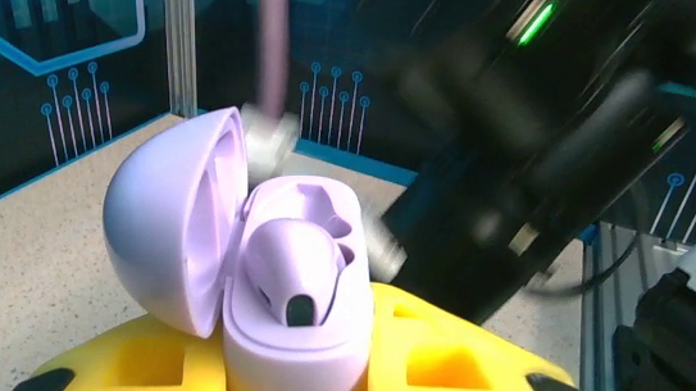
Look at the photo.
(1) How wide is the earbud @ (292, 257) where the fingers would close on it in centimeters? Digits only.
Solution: 1.3
